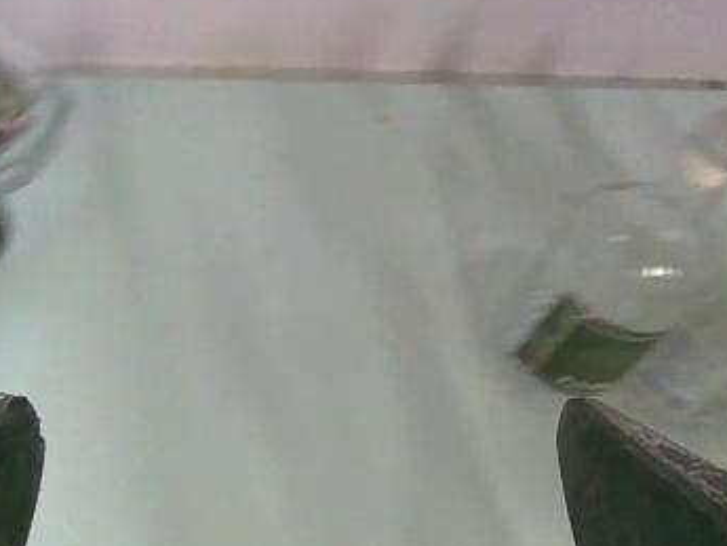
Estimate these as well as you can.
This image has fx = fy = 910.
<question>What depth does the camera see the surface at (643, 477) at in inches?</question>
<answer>Around 4.5 inches</answer>
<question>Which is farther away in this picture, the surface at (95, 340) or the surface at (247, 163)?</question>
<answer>The surface at (247, 163)</answer>
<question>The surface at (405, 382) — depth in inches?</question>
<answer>Around 24.0 inches</answer>
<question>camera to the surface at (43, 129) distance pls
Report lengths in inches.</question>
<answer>Around 21.7 inches</answer>
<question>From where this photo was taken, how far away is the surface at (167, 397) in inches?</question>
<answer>Around 21.8 inches</answer>
